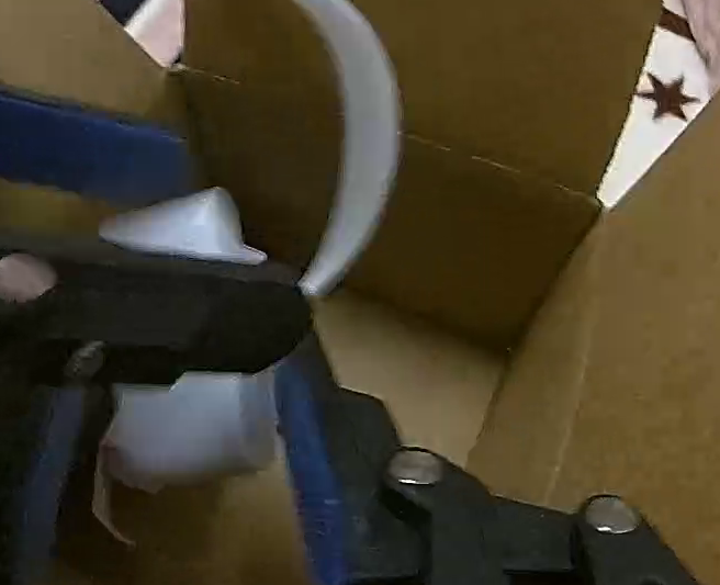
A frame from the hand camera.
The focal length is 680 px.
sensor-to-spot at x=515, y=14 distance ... 152 millimeters
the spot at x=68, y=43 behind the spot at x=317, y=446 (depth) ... 74 millimeters
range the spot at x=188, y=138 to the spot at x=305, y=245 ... 63 millimeters
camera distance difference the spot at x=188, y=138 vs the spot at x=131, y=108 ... 30 millimeters
